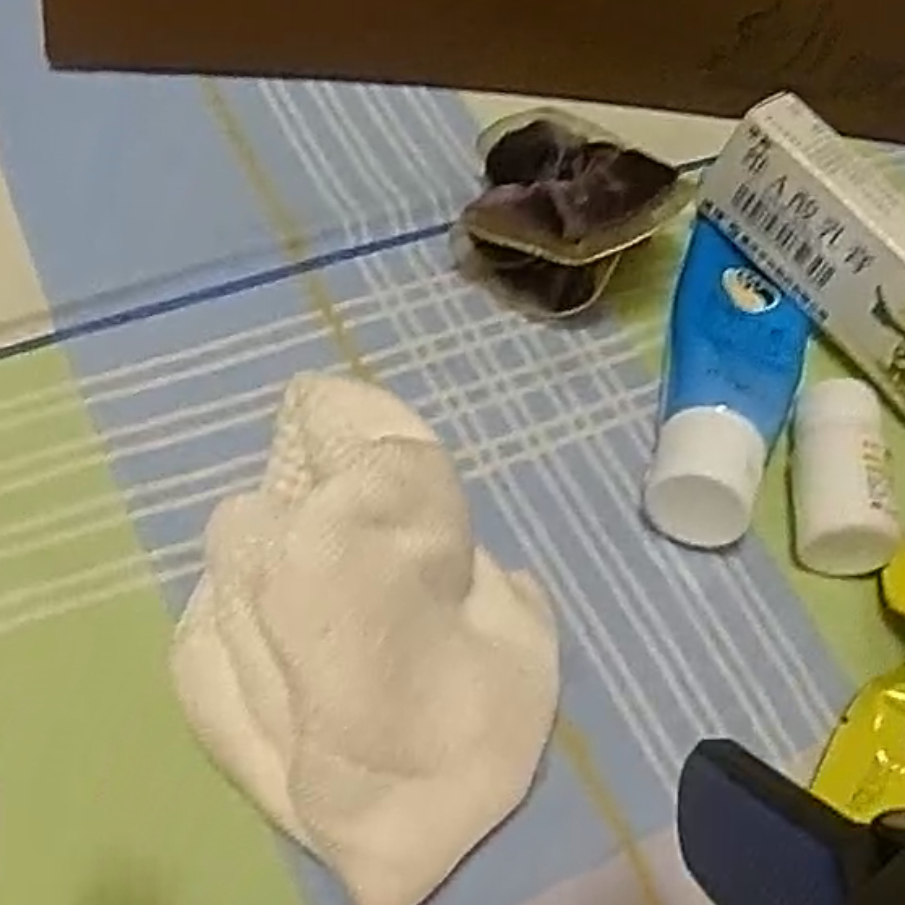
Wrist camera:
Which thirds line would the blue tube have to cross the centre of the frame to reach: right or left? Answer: left
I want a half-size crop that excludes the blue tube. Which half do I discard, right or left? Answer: right
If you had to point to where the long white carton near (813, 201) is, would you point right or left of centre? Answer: right
